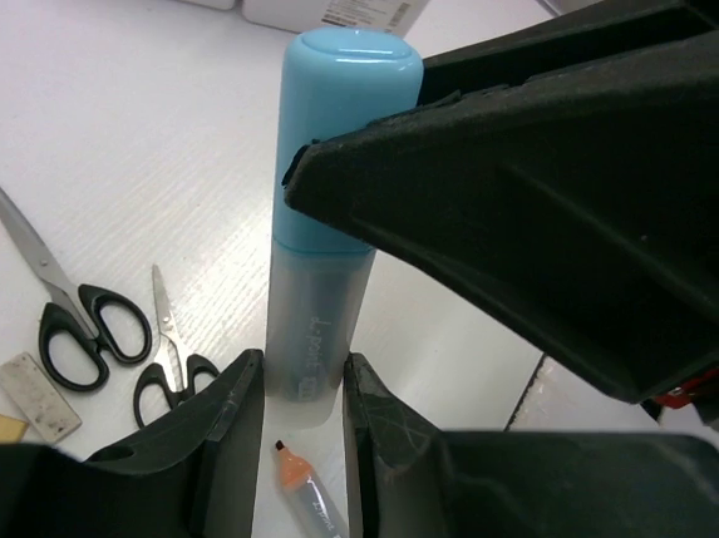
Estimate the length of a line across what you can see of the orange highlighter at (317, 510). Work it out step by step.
Actual size ~ 2.3 cm
Edges: (300, 521), (331, 503)
Apparent size = sqrt((331 - 300)**2 + (521 - 503)**2) = 36 px
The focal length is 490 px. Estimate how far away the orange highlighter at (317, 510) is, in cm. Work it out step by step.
Depth = focal length * actual size / apparent size = 490 * 2.3 / 36 = 31.3 cm
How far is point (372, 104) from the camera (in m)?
0.08
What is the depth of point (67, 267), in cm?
31.1
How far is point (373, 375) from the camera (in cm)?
12.1
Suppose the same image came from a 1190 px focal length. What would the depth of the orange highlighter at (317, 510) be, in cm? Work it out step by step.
Depth = focal length * actual size / apparent size = 1190 * 2.3 / 36 = 76.0 cm
